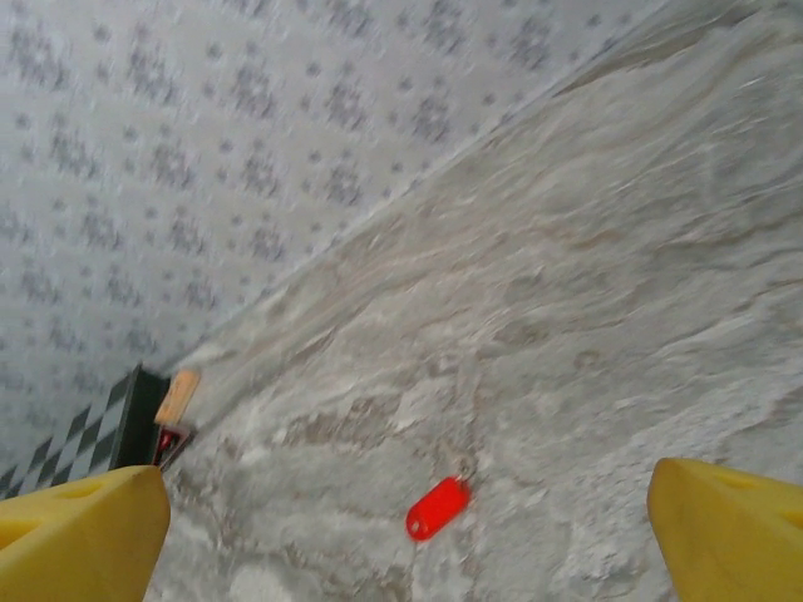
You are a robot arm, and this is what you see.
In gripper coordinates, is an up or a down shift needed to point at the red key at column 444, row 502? Down.
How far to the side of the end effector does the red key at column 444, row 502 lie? 2.4 centimetres to the right.
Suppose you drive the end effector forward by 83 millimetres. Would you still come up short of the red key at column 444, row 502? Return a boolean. True
